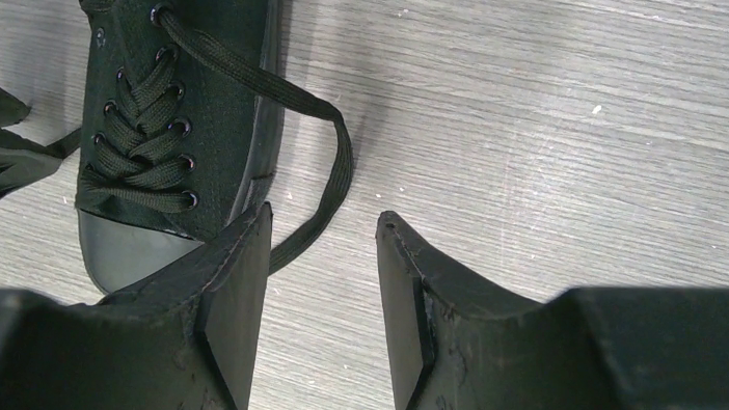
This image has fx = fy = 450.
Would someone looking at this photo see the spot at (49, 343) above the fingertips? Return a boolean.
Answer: False
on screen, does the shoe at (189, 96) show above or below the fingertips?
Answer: Above
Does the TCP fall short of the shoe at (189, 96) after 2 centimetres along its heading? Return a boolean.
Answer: True
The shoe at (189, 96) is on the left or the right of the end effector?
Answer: Left
